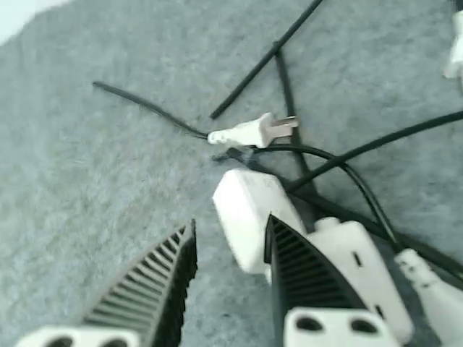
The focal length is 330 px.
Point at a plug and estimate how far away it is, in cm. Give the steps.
Position in the image: (259, 131)
Opposite edges: (225, 144), (297, 119)
Size in pixels = √((297 - 225)² + (144 - 119)²) = 76 px
True size ≈ 4.4 cm
Distance from the camera = focal length × true size / size in pixels = 330 × 4.4 / 76 = 19.1 cm
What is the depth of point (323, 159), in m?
0.179
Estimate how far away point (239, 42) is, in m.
0.236
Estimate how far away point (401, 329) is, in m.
0.120
